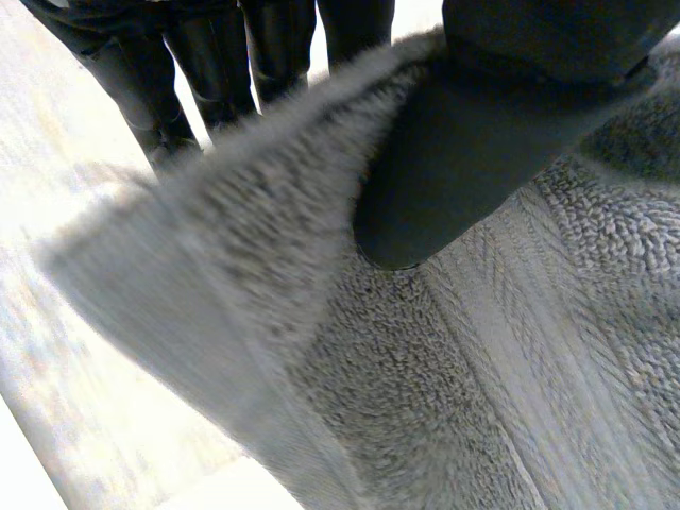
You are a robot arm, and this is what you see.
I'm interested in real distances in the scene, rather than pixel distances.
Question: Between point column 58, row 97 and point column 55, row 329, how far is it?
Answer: 13.4 inches

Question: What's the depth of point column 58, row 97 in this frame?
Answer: 23.8 inches

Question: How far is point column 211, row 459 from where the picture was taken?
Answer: 26.2 inches

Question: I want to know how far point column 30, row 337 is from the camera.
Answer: 23.5 inches

